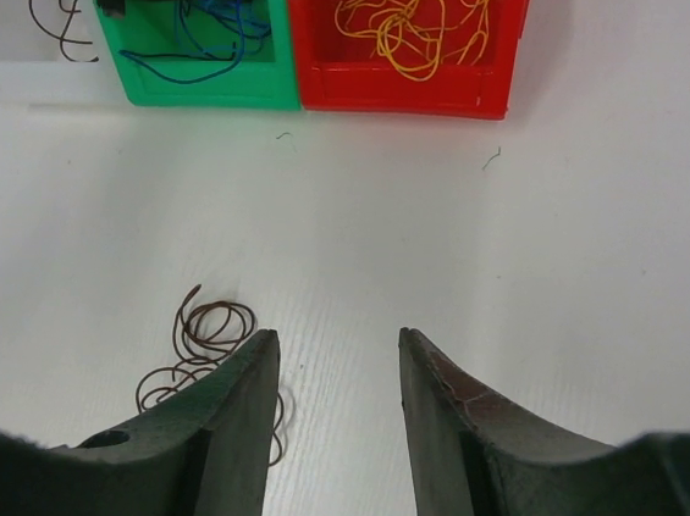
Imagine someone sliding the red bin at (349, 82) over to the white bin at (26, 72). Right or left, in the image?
left
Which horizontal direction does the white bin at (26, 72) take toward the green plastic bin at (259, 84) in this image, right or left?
right
